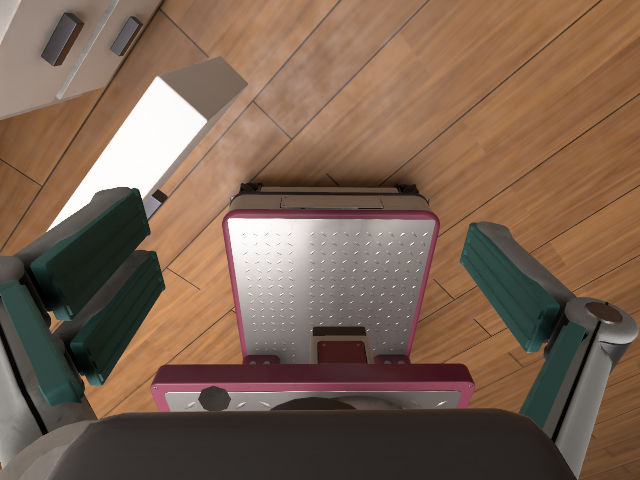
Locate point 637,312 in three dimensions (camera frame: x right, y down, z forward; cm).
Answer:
(124.2, 28.4, 132.9)

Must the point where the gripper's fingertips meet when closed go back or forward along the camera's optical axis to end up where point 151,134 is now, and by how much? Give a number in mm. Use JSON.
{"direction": "forward", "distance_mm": 135}

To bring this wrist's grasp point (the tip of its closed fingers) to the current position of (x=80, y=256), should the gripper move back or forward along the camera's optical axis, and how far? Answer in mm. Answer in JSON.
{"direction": "back", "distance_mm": 43}

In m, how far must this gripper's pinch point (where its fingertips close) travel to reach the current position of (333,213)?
0.68

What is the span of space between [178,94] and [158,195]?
0.18m

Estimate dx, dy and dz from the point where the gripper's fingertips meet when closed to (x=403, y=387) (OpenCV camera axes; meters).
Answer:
(0.093, 0.158, 0.232)

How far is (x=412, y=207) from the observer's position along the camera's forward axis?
32.92 inches

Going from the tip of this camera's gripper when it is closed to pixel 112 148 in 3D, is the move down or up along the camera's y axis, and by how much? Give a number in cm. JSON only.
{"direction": "up", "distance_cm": 7.4}

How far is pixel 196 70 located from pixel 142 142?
0.310 ft

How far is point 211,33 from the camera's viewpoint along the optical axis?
0.81 m

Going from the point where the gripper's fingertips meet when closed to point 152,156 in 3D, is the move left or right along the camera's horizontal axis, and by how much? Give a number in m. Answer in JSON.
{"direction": "left", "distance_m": 0.133}

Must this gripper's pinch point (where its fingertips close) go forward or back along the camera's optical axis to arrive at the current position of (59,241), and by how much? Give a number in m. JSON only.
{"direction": "back", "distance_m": 0.045}

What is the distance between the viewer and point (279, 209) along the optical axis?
809mm

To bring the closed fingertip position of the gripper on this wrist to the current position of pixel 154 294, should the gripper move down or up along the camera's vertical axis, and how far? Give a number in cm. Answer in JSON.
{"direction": "down", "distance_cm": 2.0}

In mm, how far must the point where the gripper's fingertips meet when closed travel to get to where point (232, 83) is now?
314

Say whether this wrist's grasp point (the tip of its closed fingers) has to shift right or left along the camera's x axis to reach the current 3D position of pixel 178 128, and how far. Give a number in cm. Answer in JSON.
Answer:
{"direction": "left", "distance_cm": 10.7}

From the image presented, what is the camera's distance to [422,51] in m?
0.84

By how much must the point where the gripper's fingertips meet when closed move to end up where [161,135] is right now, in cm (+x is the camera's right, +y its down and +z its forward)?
(-12.1, -8.3, 13.5)

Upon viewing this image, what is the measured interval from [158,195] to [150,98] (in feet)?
0.56

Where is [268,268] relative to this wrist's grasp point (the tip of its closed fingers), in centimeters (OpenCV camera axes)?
(-13.1, 7.4, 75.4)
